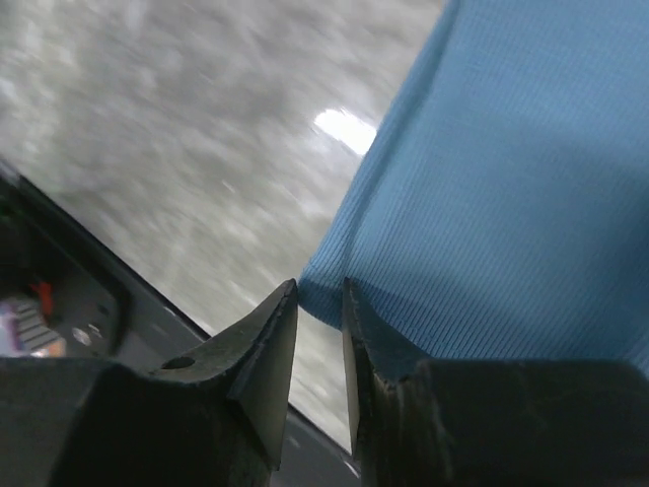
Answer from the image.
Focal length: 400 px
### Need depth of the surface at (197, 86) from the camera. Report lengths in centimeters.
The surface at (197, 86) sits about 16.4 centimeters away.

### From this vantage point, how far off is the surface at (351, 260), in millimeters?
That's 141 millimeters.

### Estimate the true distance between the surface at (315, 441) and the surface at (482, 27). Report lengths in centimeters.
It comes to 17.9 centimeters.

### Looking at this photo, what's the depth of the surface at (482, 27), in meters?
About 0.108 meters from the camera.

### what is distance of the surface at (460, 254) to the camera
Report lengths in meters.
That's 0.124 meters.

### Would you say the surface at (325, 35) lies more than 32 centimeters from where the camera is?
No.

